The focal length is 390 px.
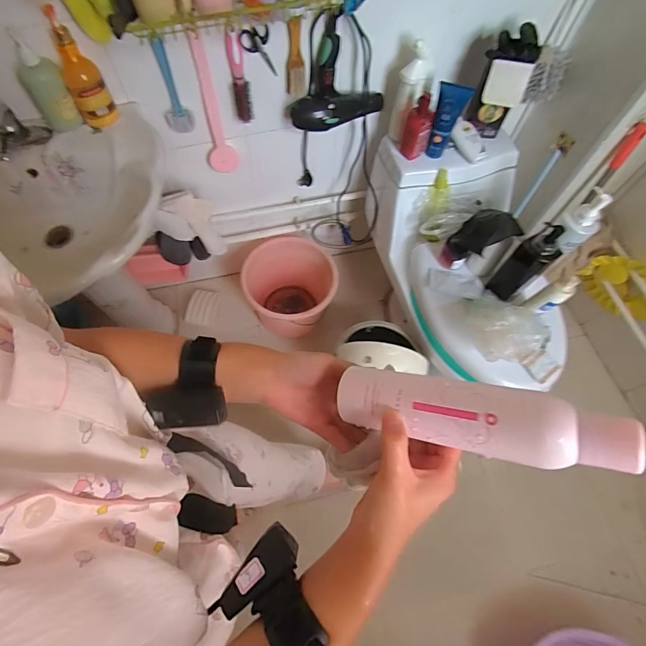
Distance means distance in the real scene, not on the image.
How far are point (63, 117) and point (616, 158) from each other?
1.33m

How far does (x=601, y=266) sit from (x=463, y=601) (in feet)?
3.68

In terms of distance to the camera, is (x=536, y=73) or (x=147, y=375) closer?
(x=147, y=375)

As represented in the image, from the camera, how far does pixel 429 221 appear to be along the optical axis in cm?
105.3

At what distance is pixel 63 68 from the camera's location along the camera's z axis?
0.66 metres

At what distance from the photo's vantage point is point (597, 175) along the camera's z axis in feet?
3.63

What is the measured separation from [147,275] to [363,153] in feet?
2.63

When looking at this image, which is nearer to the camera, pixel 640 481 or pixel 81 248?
pixel 81 248

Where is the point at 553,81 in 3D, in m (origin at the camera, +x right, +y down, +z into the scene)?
(0.608, -0.653, 1.045)

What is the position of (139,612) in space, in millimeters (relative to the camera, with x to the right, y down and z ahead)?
(-120, 182, 263)

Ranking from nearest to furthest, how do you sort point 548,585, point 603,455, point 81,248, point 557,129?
point 603,455 < point 81,248 < point 557,129 < point 548,585

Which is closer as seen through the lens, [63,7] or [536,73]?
[63,7]

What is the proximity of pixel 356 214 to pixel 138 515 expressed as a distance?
4.013 feet

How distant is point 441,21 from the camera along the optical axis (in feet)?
2.93

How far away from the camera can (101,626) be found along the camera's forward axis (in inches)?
8.70

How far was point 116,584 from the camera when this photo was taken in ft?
0.80

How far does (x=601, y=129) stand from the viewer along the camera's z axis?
40.15 inches

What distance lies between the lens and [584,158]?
3.502 ft

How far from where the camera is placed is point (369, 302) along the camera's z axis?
1575 millimetres

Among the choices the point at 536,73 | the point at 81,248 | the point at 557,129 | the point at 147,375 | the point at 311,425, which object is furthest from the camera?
the point at 557,129

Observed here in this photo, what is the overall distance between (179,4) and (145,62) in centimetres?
18.5

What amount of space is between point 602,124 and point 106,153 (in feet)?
3.96

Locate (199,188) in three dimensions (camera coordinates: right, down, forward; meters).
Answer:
(-0.368, -0.402, 1.090)
